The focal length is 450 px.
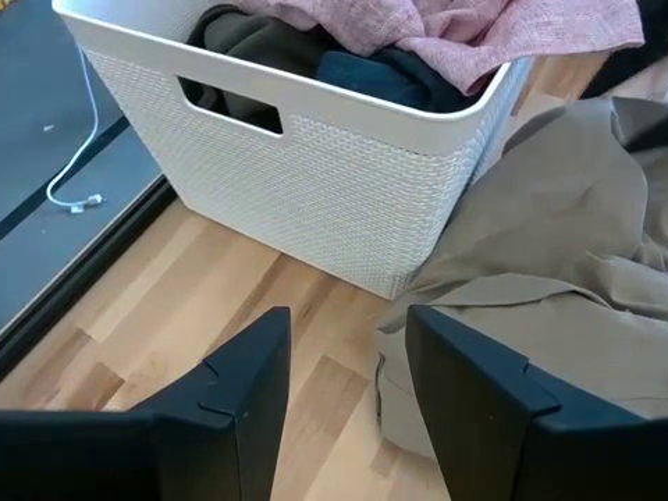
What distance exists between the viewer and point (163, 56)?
0.26 m

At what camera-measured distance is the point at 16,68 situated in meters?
2.00

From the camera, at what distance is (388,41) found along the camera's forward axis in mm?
288

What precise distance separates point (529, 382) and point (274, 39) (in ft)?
0.92

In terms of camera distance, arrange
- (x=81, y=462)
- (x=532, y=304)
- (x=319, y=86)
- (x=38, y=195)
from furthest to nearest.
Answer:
(x=38, y=195) → (x=532, y=304) → (x=319, y=86) → (x=81, y=462)

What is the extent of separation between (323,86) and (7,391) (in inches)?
14.61

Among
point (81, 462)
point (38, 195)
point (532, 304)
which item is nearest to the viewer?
point (81, 462)

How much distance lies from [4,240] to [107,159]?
0.45 m

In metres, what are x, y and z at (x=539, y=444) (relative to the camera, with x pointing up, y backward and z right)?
(-0.024, -0.058, 0.026)

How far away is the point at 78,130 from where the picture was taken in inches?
67.74

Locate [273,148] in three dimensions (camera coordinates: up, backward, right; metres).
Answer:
(0.064, -0.283, -0.039)

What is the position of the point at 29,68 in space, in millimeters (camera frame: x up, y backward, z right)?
(848, -1987, -1418)

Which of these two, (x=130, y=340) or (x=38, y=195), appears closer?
(x=130, y=340)

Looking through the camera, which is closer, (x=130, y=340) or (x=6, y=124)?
(x=130, y=340)

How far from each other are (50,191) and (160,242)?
55.25 inches

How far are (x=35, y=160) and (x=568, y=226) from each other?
1879mm

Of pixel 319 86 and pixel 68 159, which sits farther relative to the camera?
pixel 68 159

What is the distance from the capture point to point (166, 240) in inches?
17.44

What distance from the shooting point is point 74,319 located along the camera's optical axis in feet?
1.31

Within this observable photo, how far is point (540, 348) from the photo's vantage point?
0.986ft

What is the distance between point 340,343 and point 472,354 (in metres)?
0.31

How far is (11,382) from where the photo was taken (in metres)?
0.37

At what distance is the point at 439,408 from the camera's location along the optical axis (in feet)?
0.29
